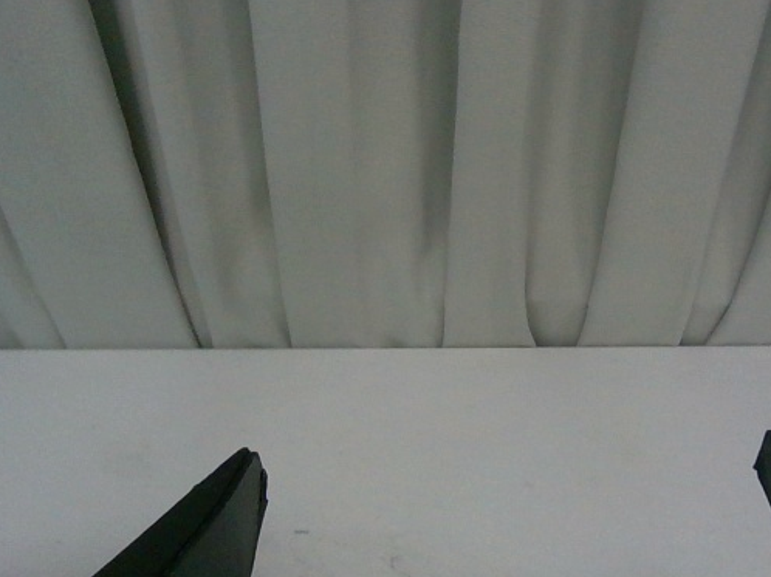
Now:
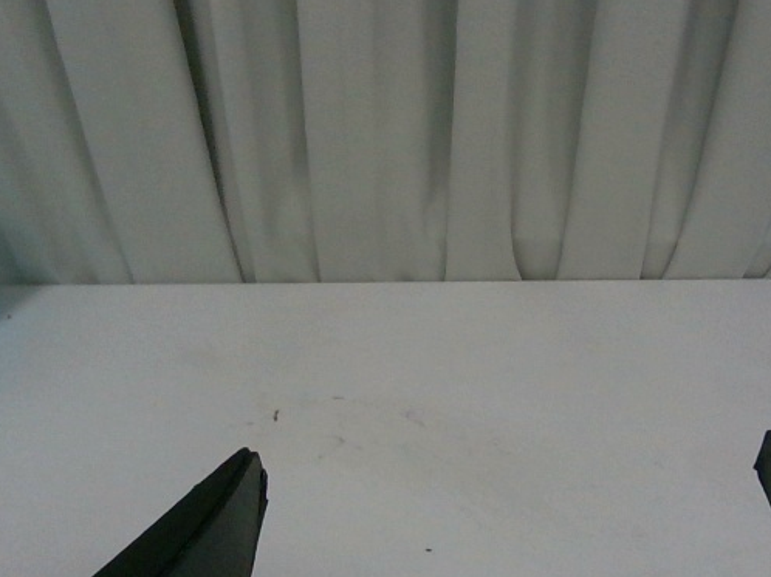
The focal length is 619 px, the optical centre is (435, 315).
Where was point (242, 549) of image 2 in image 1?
on the gripper
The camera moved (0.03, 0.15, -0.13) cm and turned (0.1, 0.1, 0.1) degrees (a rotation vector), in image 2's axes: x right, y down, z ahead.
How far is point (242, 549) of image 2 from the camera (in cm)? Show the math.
Match in image 1: it moves with the camera, so can't triangulate
Depth ≈ 9.1 cm
